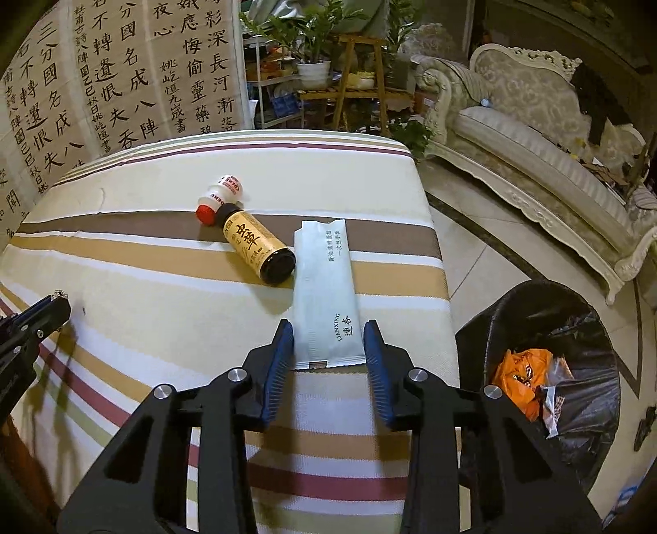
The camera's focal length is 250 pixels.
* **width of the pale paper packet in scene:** 3.3 centimeters.
